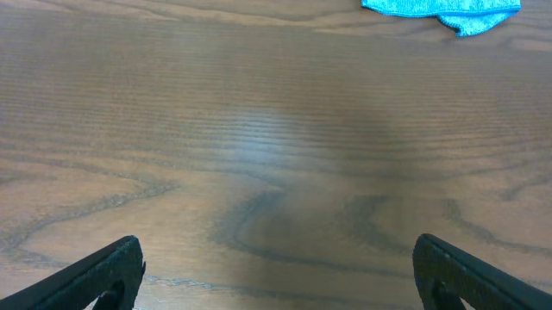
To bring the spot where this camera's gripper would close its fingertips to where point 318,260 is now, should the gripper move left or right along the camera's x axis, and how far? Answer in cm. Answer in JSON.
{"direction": "right", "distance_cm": 3.1}

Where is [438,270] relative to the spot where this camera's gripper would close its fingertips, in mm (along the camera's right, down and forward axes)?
(46, -2, -18)

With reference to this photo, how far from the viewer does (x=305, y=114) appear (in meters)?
0.243

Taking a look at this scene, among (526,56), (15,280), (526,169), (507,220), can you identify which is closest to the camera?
(15,280)

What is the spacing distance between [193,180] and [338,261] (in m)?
0.118

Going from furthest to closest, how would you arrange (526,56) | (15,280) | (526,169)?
(526,56) > (526,169) > (15,280)

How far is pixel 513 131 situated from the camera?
0.252 m

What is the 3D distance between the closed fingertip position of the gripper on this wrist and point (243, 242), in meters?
0.102

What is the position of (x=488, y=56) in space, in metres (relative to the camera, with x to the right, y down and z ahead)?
(0.229, -0.104, 0.294)

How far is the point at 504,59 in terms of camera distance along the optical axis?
0.963 ft

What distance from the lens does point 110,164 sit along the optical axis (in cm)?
20.9

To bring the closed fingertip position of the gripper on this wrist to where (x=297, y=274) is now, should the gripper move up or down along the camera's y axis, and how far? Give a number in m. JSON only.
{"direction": "down", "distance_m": 0.045}

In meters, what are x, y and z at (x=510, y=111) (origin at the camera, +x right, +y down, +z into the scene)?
(0.224, -0.040, 0.262)

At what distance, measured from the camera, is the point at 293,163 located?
22.1 cm

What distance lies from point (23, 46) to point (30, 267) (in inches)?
7.97

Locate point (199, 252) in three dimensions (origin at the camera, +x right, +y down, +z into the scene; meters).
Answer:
(-0.049, 0.066, 0.186)

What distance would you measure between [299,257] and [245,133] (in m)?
0.104

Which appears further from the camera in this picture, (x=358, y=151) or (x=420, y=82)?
(x=420, y=82)

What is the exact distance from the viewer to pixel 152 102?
0.778ft

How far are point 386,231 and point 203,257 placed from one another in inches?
5.14

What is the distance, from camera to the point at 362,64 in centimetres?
27.5

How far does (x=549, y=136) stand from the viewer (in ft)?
0.827

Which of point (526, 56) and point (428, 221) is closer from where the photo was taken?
point (428, 221)

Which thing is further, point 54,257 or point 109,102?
point 109,102

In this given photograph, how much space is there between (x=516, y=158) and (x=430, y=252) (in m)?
0.227

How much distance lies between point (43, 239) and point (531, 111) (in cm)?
41.7

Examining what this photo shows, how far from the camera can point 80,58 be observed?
0.252 meters
